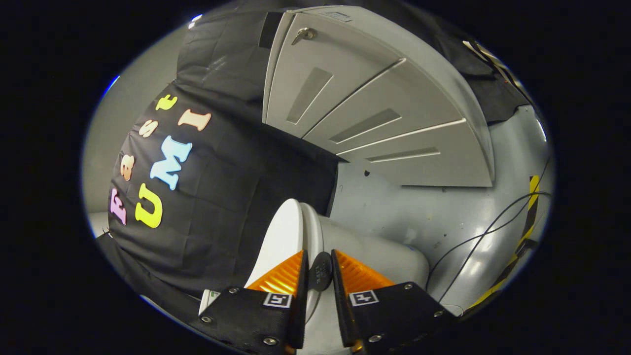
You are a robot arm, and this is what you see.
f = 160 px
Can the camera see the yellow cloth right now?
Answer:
no
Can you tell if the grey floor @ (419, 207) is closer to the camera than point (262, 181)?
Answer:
yes
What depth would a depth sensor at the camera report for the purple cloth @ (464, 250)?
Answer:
not in the image
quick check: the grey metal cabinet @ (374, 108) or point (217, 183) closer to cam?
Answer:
the grey metal cabinet @ (374, 108)
